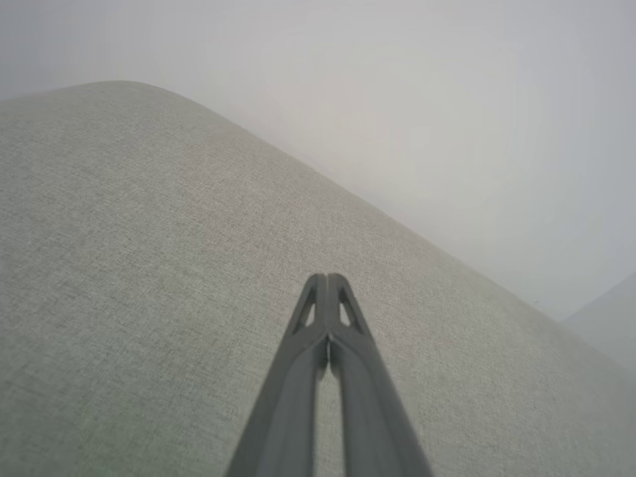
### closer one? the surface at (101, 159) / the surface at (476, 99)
It's the surface at (101, 159).

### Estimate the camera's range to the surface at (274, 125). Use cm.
59 cm from the camera.

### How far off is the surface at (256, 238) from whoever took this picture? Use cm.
The surface at (256, 238) sits about 28 cm away.

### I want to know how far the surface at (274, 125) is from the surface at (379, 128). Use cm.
It comes to 19 cm.

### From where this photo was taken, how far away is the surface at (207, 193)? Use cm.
30 cm.

